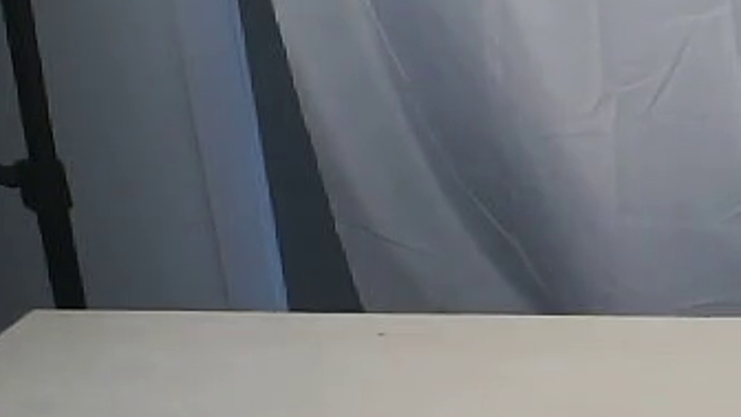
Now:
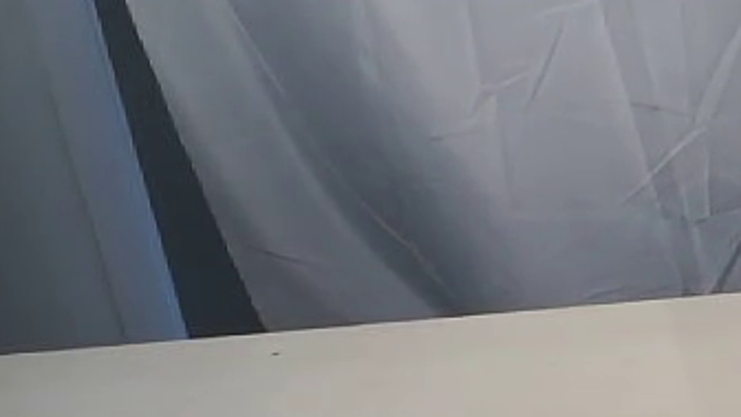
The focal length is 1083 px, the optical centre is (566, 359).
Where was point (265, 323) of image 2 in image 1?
[364, 303]
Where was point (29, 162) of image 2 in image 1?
[158, 127]
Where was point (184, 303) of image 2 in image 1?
[287, 276]
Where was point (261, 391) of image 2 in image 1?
[364, 370]
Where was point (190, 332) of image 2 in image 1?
[291, 304]
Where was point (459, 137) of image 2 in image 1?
[575, 138]
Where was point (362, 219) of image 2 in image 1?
[470, 211]
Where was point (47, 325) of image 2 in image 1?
[157, 286]
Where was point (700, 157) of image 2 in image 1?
out of view
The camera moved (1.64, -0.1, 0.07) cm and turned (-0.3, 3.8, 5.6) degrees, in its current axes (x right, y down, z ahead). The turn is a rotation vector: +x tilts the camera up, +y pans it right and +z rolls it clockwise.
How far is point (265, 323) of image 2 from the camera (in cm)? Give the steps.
In image 1: (364, 303)
Lens distortion: small
With the camera's turn undone = (364, 303) rotated by (0.3, -3.8, -5.6) degrees = (284, 320)
Disparity in x = 284 - 265 = 19 px
Pixels from centre = 284 - 566 = -282 px
Depth = (focal length * move right - pixels from centre * move ahead) / disparity = (1083 * 1.64 - (-282) * 0.07) / 19 = (1776.12 - (-19.74)) / 19 = 1795.86 / 19 = 94.5 cm
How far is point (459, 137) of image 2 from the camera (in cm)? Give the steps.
In image 1: (575, 138)
Lens distortion: small
With the camera's turn undone = (575, 138) rotated by (0.3, -3.8, -5.6) degrees = (481, 135)
Disparity in x = 481 - 459 = 22 px
Pixels from centre = 481 - 566 = -85 px
Depth = (focal length * move right - pixels from centre * move ahead) / disparity = (1083 * 1.64 - (-85) * 0.07) / 22 = (1776.12 - (-5.95)) / 22 = 1782.07 / 22 = 81.0 cm
